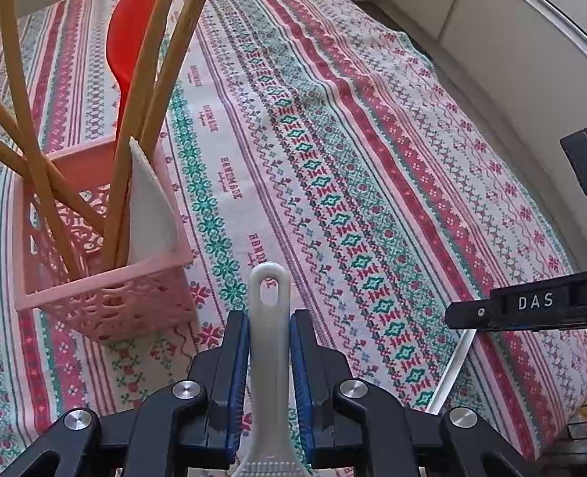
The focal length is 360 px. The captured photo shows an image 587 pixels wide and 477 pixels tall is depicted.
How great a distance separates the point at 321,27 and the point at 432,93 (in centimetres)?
16.5

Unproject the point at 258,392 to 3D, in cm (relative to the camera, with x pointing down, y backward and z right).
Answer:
(5.5, -12.0, -1.2)

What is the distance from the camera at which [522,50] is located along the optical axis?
2.077 feet

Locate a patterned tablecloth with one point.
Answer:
(328, 147)

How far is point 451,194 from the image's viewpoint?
298 mm

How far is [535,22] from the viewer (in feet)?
1.832

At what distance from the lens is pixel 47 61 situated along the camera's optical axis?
32.2cm

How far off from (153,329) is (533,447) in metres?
0.301

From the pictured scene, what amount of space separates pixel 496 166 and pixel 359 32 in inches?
9.74

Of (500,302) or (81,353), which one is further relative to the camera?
(81,353)

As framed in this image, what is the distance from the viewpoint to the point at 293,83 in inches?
13.33

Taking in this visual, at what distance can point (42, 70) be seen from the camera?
1.030 feet

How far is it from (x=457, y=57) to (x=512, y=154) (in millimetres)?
314

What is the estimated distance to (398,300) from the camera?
0.245m

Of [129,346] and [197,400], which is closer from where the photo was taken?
[197,400]

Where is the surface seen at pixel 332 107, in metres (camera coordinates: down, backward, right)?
(-0.124, -0.325, 0.039)

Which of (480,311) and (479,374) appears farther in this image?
(479,374)

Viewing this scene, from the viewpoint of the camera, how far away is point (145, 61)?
115 millimetres
